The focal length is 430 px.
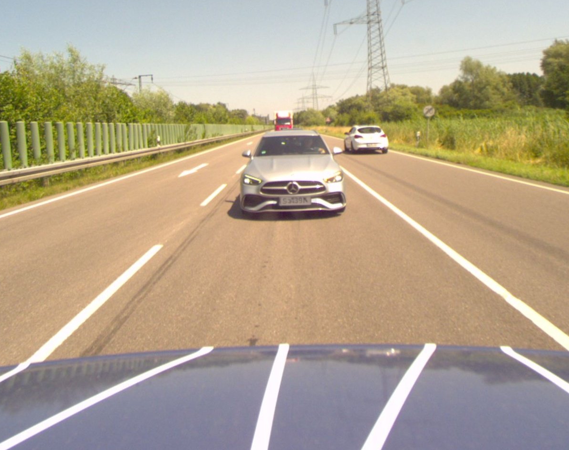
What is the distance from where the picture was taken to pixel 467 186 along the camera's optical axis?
36.0 ft

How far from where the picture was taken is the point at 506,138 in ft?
53.8

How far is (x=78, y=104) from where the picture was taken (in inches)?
813

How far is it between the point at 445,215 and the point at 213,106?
63.4m

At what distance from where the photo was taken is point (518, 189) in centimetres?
1033

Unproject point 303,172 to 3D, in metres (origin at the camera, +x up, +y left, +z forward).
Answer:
(0.92, -0.33, 7.45)

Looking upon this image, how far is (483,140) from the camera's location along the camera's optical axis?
20.4 metres

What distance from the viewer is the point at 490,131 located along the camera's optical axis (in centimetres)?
1997

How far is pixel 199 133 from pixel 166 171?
16948mm

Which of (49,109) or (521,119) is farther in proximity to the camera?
(521,119)

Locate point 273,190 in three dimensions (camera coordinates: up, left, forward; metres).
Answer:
(0.56, 0.18, 6.89)

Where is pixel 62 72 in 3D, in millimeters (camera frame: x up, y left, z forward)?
(7286, 10749, 19868)

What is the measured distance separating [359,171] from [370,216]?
6.95 m

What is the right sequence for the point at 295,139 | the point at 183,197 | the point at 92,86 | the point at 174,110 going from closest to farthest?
1. the point at 295,139
2. the point at 183,197
3. the point at 92,86
4. the point at 174,110

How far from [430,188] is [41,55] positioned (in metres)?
21.3

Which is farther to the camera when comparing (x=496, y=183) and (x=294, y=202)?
(x=496, y=183)

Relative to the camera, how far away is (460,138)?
2084 cm

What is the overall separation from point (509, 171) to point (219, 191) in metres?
8.29

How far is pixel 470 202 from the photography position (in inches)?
346

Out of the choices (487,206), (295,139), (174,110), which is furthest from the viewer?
(174,110)

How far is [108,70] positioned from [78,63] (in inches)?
84.7

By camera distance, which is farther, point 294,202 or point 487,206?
point 487,206

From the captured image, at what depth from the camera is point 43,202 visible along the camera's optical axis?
10956 mm
